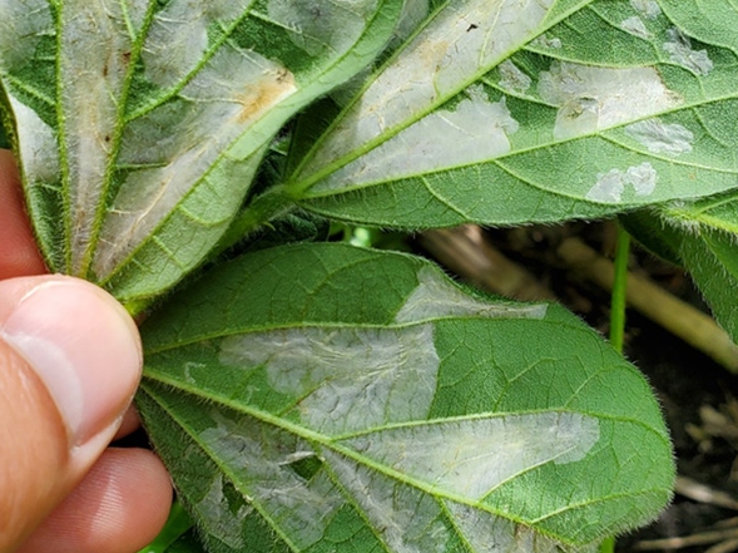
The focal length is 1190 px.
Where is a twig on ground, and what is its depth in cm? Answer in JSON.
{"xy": [699, 340], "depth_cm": 18.6}
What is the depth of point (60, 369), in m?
0.108
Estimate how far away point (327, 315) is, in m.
0.116
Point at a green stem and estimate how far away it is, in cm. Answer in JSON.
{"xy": [619, 290], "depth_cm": 13.7}
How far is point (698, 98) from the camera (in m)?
0.112
